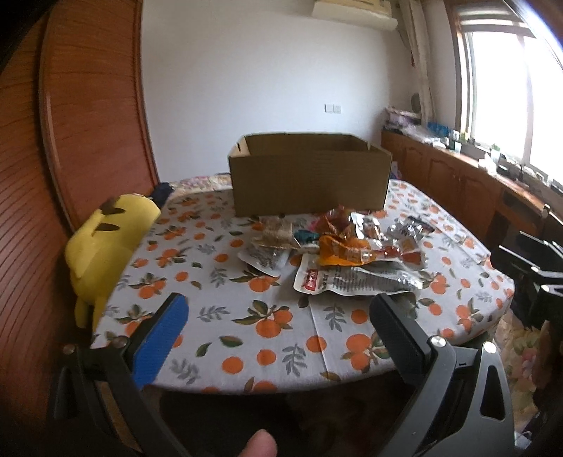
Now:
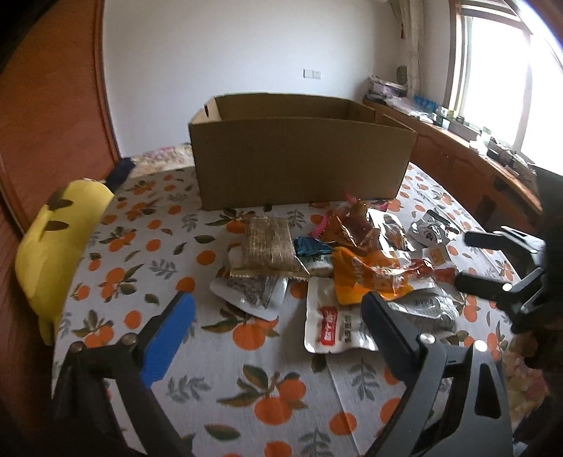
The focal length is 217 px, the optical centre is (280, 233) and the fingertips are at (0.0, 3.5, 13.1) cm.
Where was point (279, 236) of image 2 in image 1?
[284, 226]
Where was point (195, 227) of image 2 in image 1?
[230, 227]
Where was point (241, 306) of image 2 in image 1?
[256, 266]
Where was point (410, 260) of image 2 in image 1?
[381, 246]
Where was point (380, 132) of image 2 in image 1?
[365, 158]
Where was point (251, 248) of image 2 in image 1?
[265, 231]
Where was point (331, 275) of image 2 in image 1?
[318, 252]
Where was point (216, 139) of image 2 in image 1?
[246, 167]
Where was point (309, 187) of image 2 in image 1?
[312, 201]
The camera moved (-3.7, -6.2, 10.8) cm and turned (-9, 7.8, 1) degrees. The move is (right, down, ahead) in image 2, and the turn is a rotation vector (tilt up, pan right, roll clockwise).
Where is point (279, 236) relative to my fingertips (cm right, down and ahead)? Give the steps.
Same point in image 1: (284, 226)
Lens distortion: small
With the camera's turn undone = (284, 226) rotated by (9, -7.8, -1) degrees = (254, 191)
Parallax in y = 191 - 236 = -45 px
Pixels from centre = 191 - 233 = -42 px
Depth = (focal length * move down - pixels from centre * move ahead) / parallax = (217 * (-6.2) - (-42) * 10.8) / (-45) = (-1345.4 - (-453.6)) / (-45) = -891.8 / (-45) = 19.8 cm
Right of the camera = (x - centre x) * depth / focal length = (279 - 280) * 19.8 / 217 = -0.1 cm
Down from the camera = (y - centre y) * depth / focal length = (236 - 233) * 19.8 / 217 = 0.3 cm
Offset = (right, down, depth) - fingertips = (-0.1, 0.3, 19.8) - (0.0, 3.5, 13.1) = (-0.1, -3.2, 6.7) cm
Would the fingertips close on that exact spot? no
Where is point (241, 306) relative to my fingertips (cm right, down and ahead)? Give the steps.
Same point in image 1: (256, 266)
Lens distortion: small
With the camera's turn undone = (256, 266) rotated by (9, -7.8, -1) degrees = (226, 233)
Parallax in y = 233 - 306 = -73 px
Pixels from centre = 233 - 233 = 0 px
Depth = (focal length * move down - pixels from centre * move ahead) / parallax = (217 * (-6.2) - 0 * 10.8) / (-73) = (-1345.4 - 0) / (-73) = -1345.4 / (-73) = 18.4 cm
Right of the camera ~ -3.5 cm
Down from the camera ~ 6.5 cm
Offset = (right, down, depth) - fingertips = (-3.5, 6.5, 18.4) - (0.0, 3.5, 13.1) = (-3.5, 3.0, 5.3) cm
Would the fingertips close on that exact spot? no
